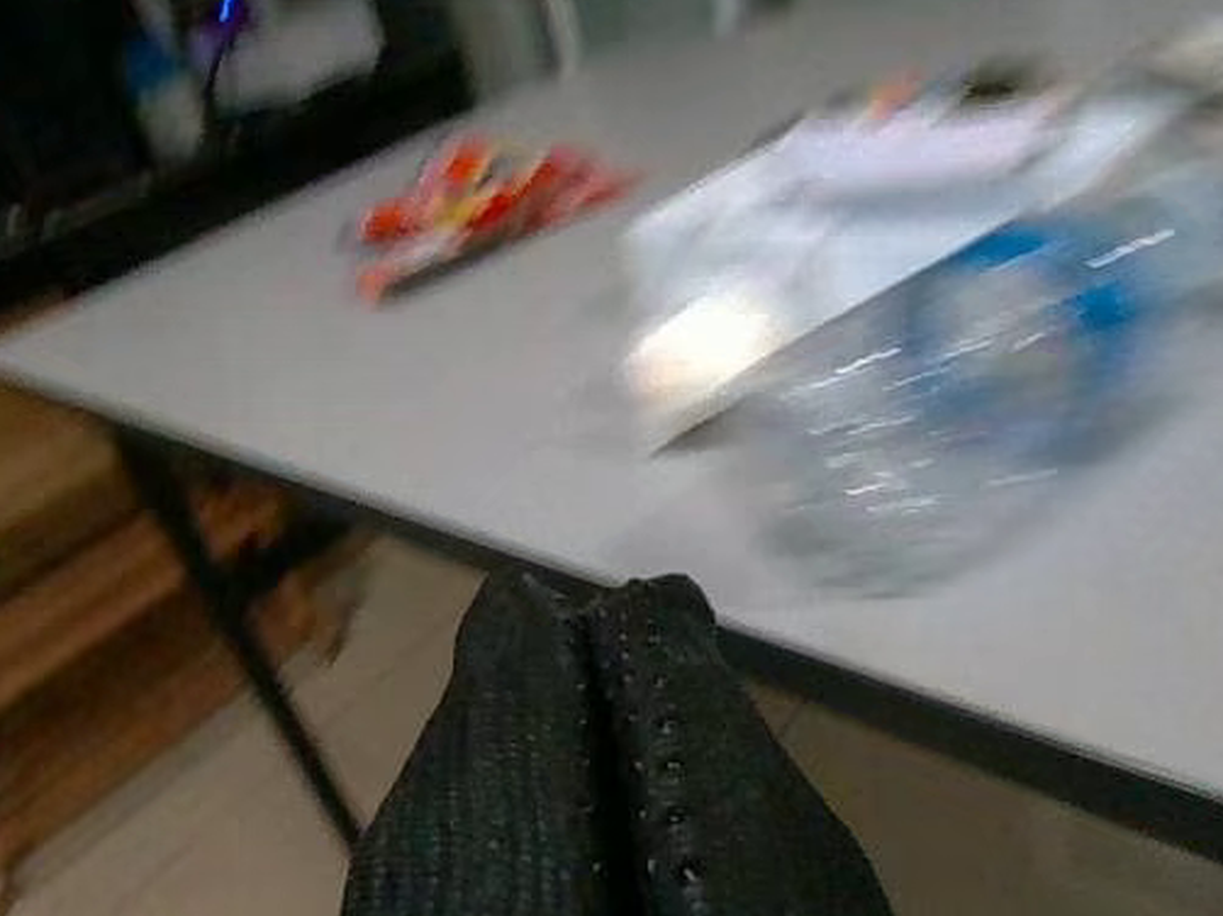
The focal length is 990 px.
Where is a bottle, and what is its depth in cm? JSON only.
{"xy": [909, 432], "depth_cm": 21.3}
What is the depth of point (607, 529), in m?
0.281
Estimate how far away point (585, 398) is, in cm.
35.2
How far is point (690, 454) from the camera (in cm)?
29.9
